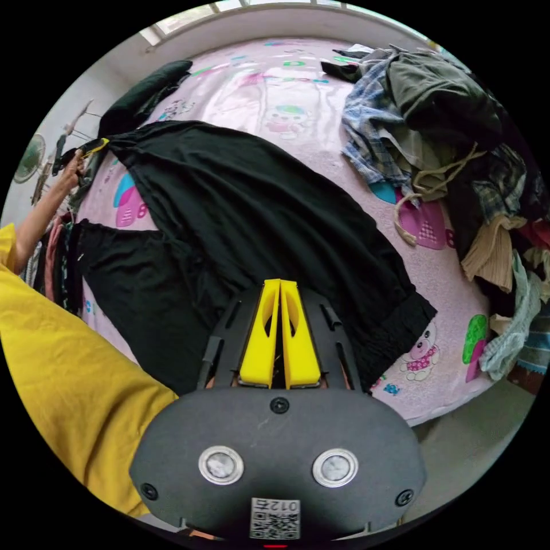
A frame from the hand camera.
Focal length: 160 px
what depth is the spot at pixel (209, 267) at
Answer in cm. Just the number. Answer: 20.5
how far the spot at pixel (215, 251) from the spot at pixel (278, 275)
Answer in cm. Just the number. Answer: 9.0
Q: distance between the spot at pixel (142, 215) and the spot at pixel (221, 161) in cm? Just the number. Answer: 19.1
does the spot at pixel (219, 258) exceed 12cm in distance from the camera Answer: yes
What's the length of the vector from the spot at pixel (219, 258) to the spot at pixel (209, 267) in cm? Just the number. Answer: 1.9
